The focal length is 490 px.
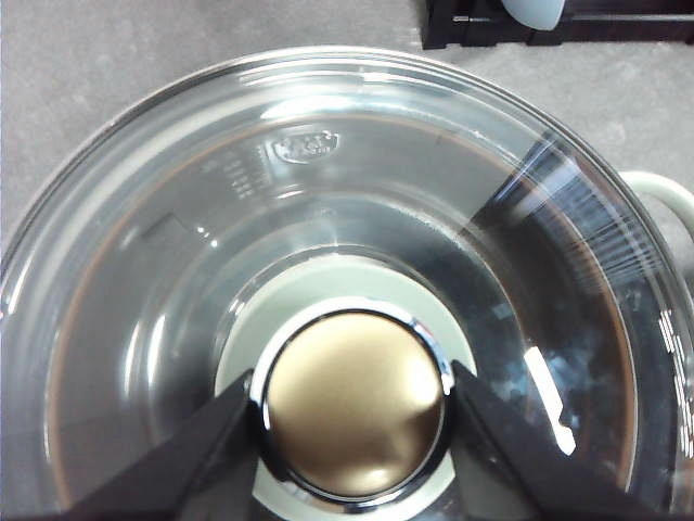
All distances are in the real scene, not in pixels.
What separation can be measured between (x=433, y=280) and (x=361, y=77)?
0.09m

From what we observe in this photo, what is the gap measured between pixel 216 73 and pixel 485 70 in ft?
0.74

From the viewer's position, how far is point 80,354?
17.6 cm

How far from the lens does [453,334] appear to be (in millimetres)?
130

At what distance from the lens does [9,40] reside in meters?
0.33

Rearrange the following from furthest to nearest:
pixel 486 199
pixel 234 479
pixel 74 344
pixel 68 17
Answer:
pixel 68 17 > pixel 486 199 > pixel 74 344 > pixel 234 479

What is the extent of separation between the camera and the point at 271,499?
119 millimetres

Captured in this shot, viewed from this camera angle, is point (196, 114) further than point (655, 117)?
No

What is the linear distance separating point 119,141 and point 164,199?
0.03 m

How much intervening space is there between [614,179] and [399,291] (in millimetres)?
104

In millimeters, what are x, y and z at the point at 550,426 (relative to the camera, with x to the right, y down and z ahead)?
(78, 68, 204)

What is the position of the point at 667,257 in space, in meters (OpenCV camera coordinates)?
(0.108, -0.001, 0.174)

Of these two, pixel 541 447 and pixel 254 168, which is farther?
pixel 254 168

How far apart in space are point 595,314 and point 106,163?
0.617 feet

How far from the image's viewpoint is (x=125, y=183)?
176 millimetres

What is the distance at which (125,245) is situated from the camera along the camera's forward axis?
0.598 feet

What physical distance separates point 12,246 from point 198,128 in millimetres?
72

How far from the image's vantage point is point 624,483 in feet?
0.58

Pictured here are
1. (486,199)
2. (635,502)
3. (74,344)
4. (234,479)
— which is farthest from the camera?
(486,199)

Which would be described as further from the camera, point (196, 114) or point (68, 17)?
point (68, 17)

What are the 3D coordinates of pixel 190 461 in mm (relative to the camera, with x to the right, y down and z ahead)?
(-27, 32, 77)

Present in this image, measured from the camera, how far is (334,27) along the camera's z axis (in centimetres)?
34.0

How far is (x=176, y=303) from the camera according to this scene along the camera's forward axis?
0.20m
